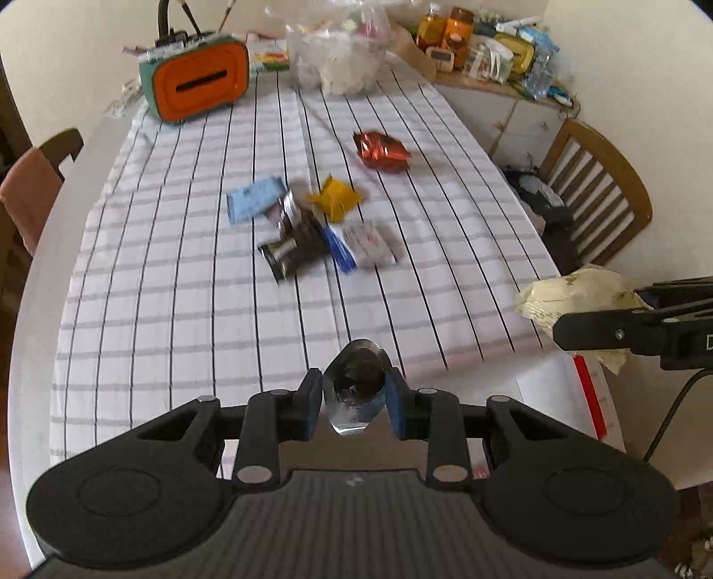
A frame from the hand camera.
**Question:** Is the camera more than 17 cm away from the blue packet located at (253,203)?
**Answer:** yep

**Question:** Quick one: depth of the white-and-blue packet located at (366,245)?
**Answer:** That's 37.5 cm.

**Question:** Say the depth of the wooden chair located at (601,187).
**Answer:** It's about 82.5 cm away.

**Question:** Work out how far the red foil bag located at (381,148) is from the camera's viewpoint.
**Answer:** Close to 41.9 cm.

